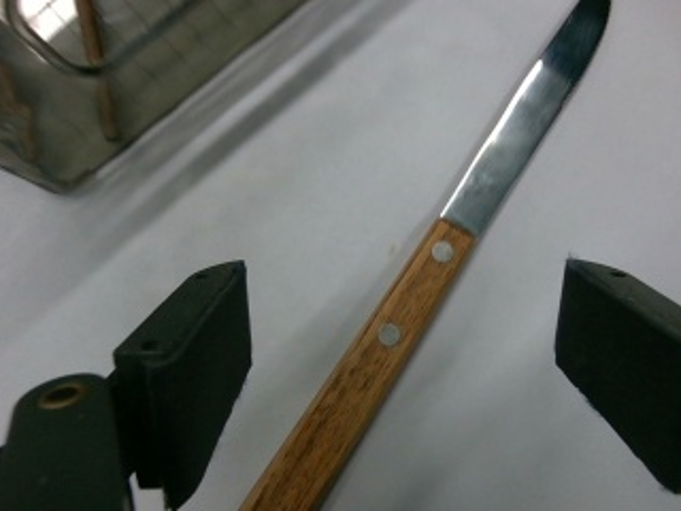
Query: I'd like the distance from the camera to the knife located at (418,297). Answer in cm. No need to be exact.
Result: 12 centimeters
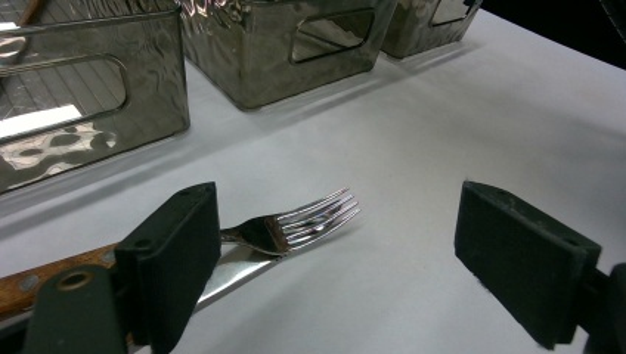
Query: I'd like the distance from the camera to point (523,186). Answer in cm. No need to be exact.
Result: 23 centimeters
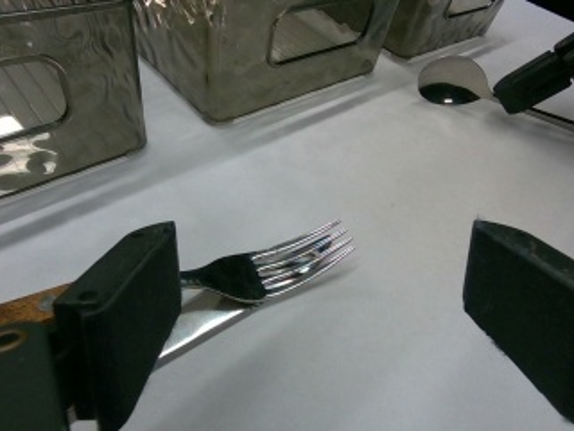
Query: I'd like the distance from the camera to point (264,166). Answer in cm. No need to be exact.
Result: 21 centimeters
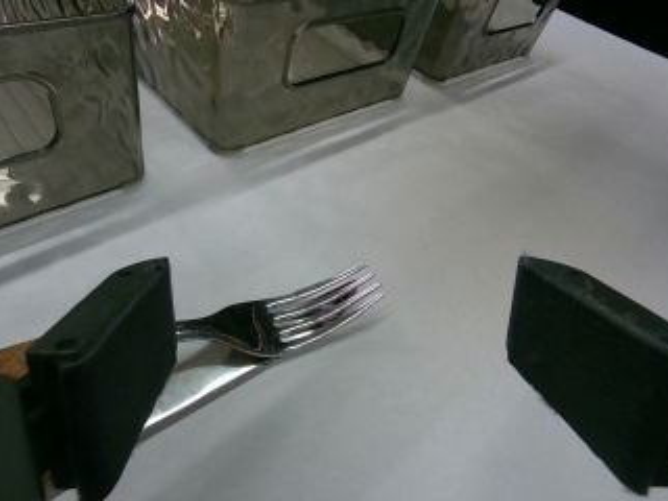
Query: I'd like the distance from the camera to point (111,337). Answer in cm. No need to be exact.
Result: 7 centimeters
